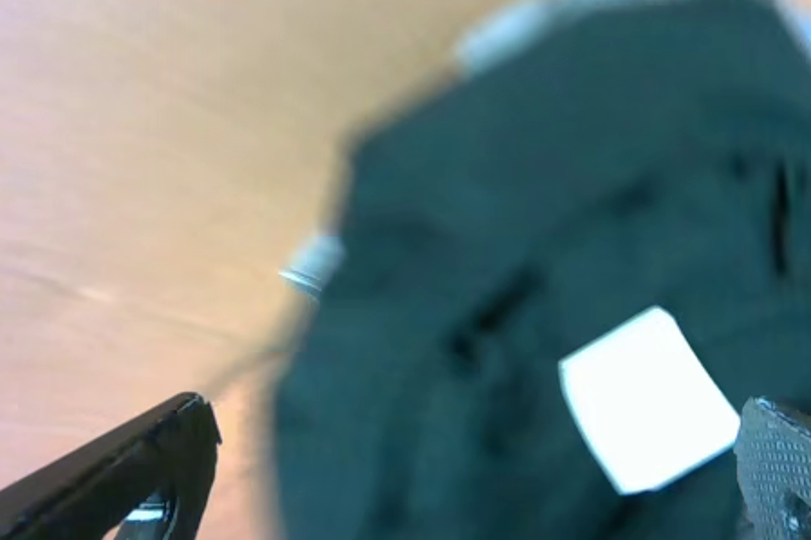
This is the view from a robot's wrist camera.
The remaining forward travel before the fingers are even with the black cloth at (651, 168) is 121 mm.
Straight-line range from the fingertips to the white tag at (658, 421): 100 mm.
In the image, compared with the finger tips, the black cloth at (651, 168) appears higher.
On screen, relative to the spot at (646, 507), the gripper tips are higher.
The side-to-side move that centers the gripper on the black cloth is 61 mm to the right.
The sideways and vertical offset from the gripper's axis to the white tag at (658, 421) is 54 mm to the right and 58 mm down.
